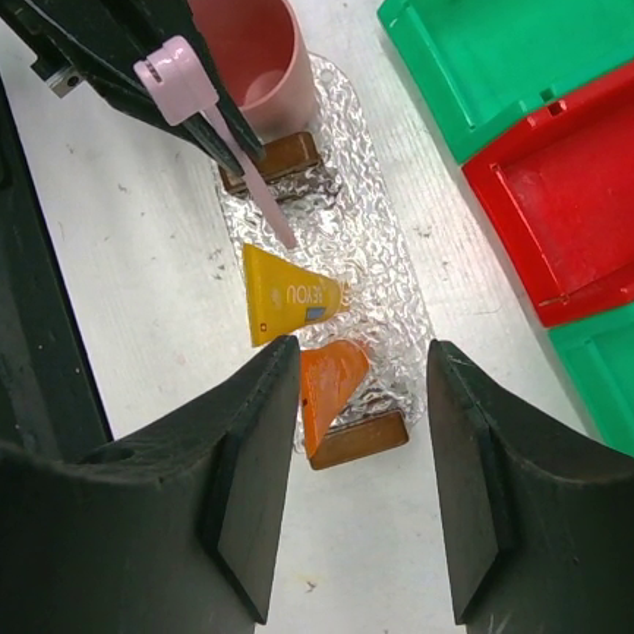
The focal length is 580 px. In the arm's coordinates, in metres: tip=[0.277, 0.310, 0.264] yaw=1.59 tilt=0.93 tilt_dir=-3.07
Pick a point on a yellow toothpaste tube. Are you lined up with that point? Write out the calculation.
Yellow toothpaste tube: pixel (292, 297)
Spot straight below the gripper: (393, 329)
Error right in the picture ≈ -0.047 m
Error up in the picture ≈ 0.019 m
Picture right, in the arm's axes = (cos(yaw), sin(yaw)) = (cos(1.59), sin(1.59)) = (-0.019, 1.000)
Picture up, in the arm's axes = (-sin(yaw), cos(yaw)) = (-1.000, -0.019)
Move = error right · picture right + error up · picture up = -0.047 · (-0.019, 1.000) + 0.019 · (-1.000, -0.019) = (-0.018, -0.047) m
Goal = tip + move = (0.277, 0.310) + (-0.018, -0.047) = (0.259, 0.263) m
Distance to move = √((-0.018)² + (-0.047)²) = 0.050 m
Lined up (within 0.02 m)? 0.050 ≥ 0.02, so no
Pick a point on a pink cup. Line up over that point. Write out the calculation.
Pink cup: pixel (246, 22)
Spot straight below the gripper: (393, 329)
Error right in the picture ≈ -0.089 m
Error up in the picture ≈ 0.192 m
Picture right, in the arm's axes = (cos(yaw), sin(yaw)) = (cos(1.59), sin(1.59)) = (-0.019, 1.000)
Picture up, in the arm's axes = (-sin(yaw), cos(yaw)) = (-1.000, -0.019)
Move = error right · picture right + error up · picture up = -0.089 · (-0.019, 1.000) + 0.192 · (-1.000, -0.019) = (-0.190, -0.093) m
Goal = tip + move = (0.277, 0.310) + (-0.190, -0.093) = (0.087, 0.217) m
Distance to move = √((-0.190)² + (-0.093)²) = 0.212 m
Lined up before moving (within 0.02 m)? 0.212 ≥ 0.02, so no
